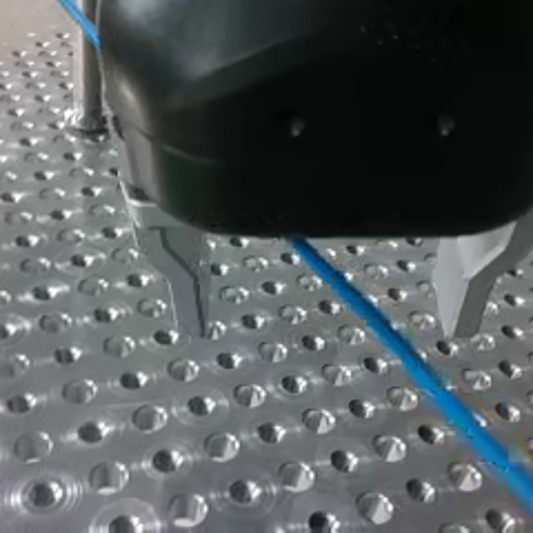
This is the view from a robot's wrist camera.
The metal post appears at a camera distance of 29.0 centimetres.
